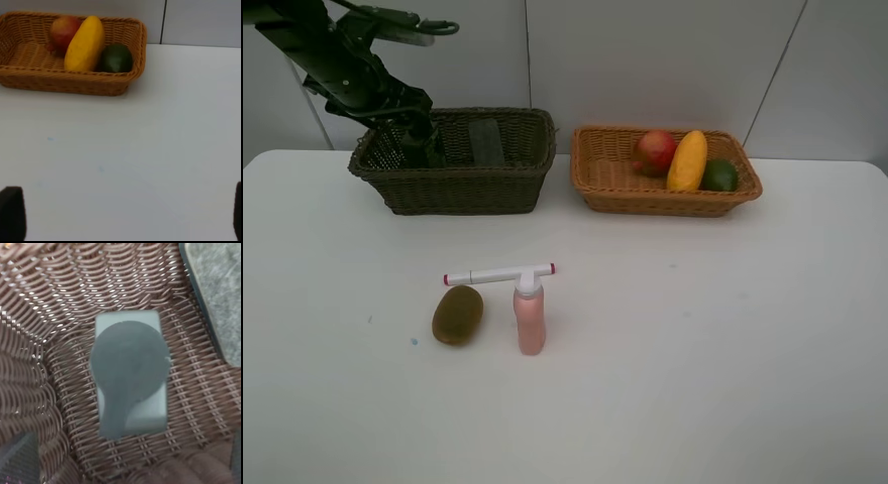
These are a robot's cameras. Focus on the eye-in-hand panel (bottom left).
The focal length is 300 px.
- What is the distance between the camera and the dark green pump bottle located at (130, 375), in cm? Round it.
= 12
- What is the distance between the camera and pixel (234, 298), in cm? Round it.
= 22
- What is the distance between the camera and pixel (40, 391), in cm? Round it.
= 25
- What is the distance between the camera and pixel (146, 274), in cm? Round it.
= 24
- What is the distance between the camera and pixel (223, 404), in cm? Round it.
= 25
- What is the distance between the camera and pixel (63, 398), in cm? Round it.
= 26
